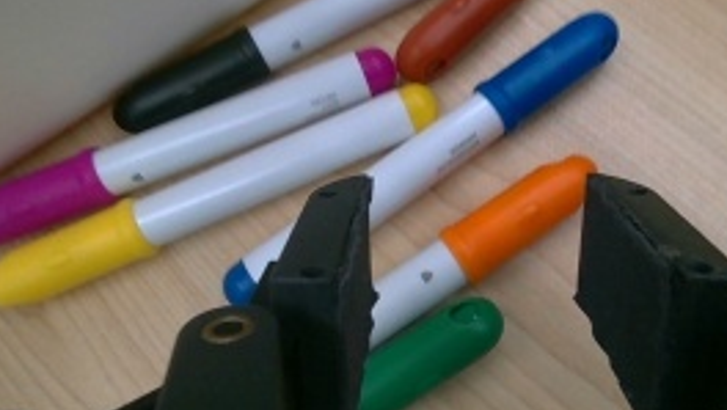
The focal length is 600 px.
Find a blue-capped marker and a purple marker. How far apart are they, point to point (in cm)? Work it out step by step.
Blue-capped marker: at (574, 50), depth ~ 17.3 cm
Purple marker: at (81, 185), depth ~ 16.3 cm
Gap across the image ~ 14.3 cm
Depth gap = 17.3 - 16.3 = 1.0 cm
Straight-line distance = sqrt(gap across the image**2 + depth gap**2) = sqrt(14.3**2 + 1.0**2) = 14.3 cm
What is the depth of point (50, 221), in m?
0.166
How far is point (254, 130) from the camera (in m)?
0.171
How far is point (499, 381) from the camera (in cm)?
16.3
